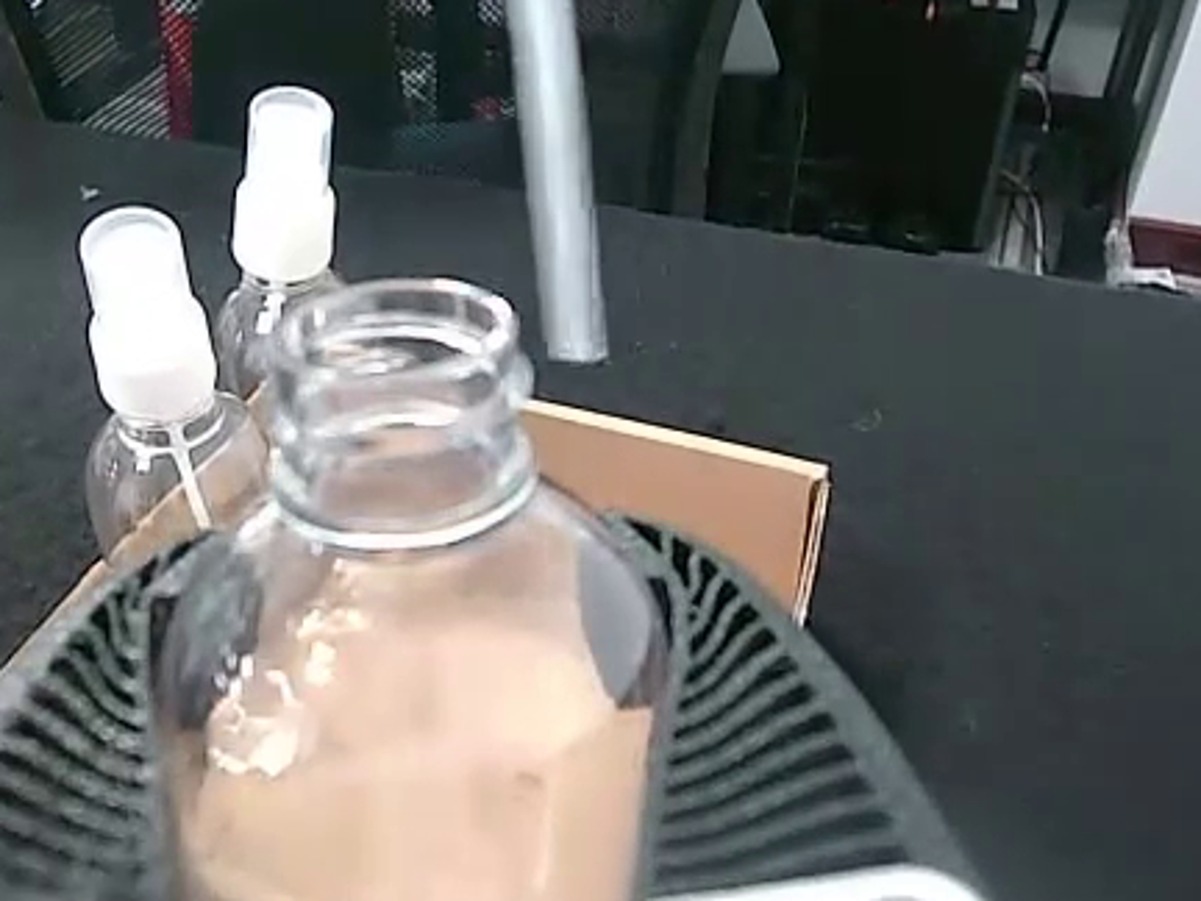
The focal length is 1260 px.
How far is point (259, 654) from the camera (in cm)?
10.5
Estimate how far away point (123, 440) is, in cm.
22.0
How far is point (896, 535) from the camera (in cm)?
33.8
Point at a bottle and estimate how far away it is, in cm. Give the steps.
Position in the image: (407, 780)
Opposite edges: (168, 645), (663, 645)
Size in pixels = 663 - 168 = 495 px
True size: about 4.2 cm
Distance from the camera = focal length * true size / size in pixels = 1260 * 4.2 / 495 = 10.7 cm
